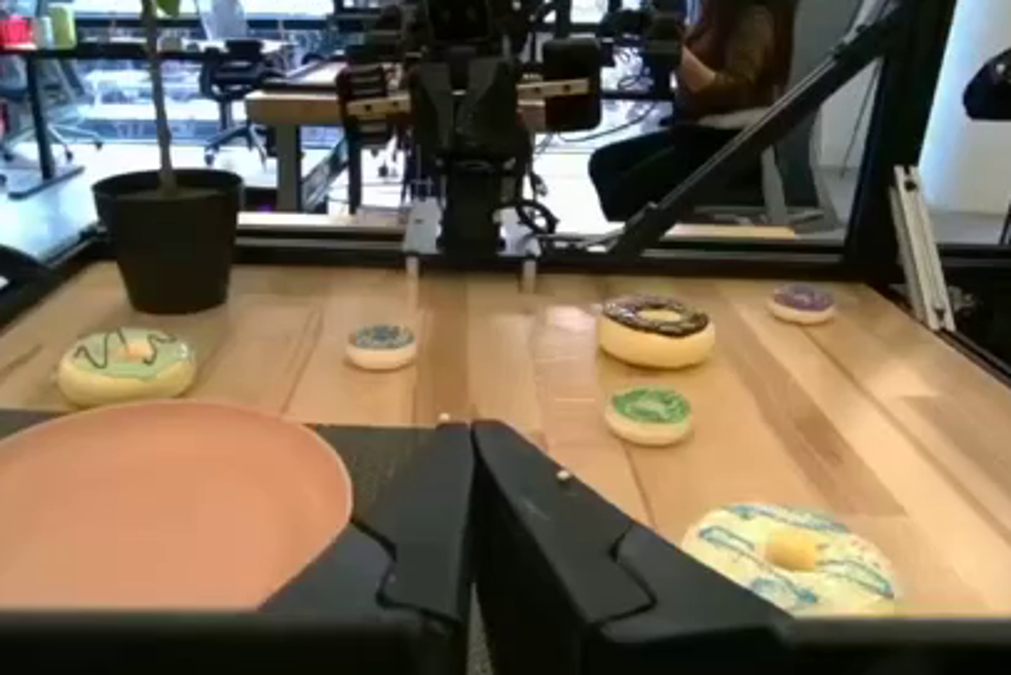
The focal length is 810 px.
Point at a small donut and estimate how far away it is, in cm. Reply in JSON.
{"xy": [658, 335], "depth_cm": 54.6}
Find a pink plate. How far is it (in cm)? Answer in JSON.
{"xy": [150, 504], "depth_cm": 39.2}
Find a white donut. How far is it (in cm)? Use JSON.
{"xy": [780, 549], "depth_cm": 33.3}
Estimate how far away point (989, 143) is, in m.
3.406
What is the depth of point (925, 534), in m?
0.386
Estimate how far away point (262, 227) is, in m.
0.805
